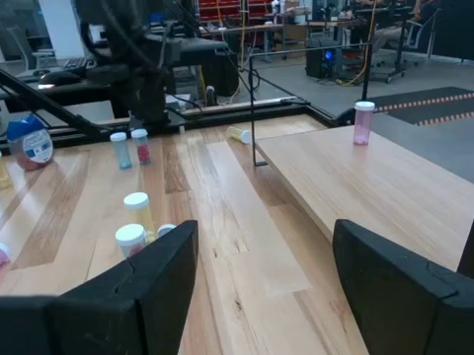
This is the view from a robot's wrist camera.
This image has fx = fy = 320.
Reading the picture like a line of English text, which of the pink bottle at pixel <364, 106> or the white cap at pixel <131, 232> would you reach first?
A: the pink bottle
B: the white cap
B

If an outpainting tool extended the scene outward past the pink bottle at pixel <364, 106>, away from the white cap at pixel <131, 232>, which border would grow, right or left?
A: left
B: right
B

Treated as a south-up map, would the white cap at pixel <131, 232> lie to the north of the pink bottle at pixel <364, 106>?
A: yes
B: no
A

